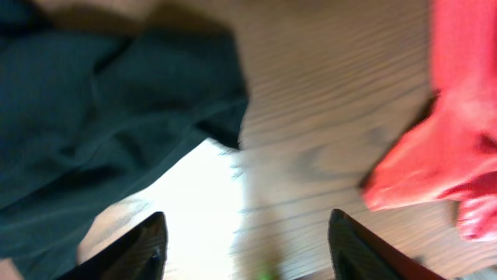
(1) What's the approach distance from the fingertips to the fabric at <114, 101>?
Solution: 11.6 cm.
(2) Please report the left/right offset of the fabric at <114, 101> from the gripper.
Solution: 10.3 cm to the left.
